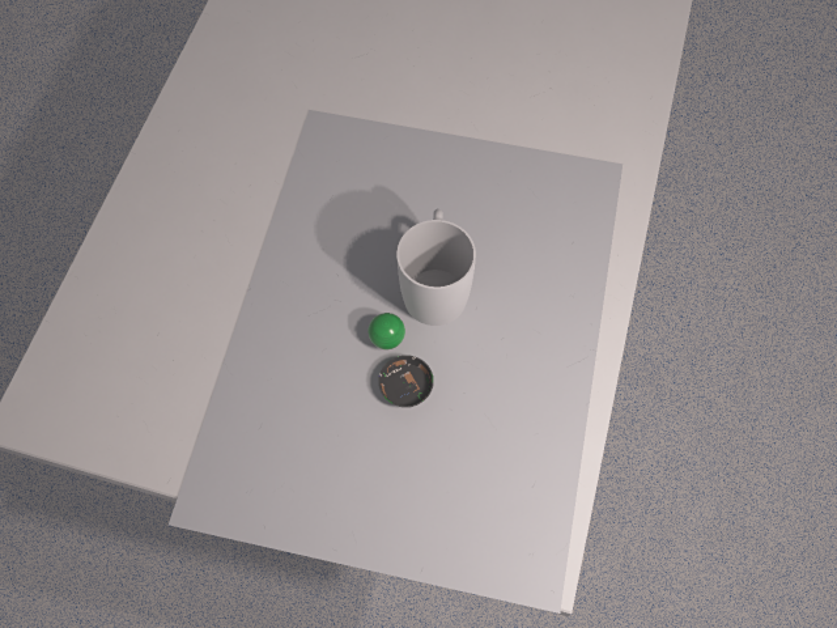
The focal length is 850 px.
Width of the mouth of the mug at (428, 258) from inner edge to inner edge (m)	0.076m
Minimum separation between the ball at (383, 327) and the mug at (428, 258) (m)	0.015m
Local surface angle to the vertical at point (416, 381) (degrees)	90 deg
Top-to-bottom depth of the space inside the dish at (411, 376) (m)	0.012m
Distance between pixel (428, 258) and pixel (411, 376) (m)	0.134m
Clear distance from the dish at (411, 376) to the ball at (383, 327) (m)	0.010m
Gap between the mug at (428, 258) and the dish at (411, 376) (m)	0.044m
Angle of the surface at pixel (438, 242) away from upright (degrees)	2 deg
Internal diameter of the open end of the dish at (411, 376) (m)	0.056m
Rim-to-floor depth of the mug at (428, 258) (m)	0.097m
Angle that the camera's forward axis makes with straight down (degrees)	25 deg
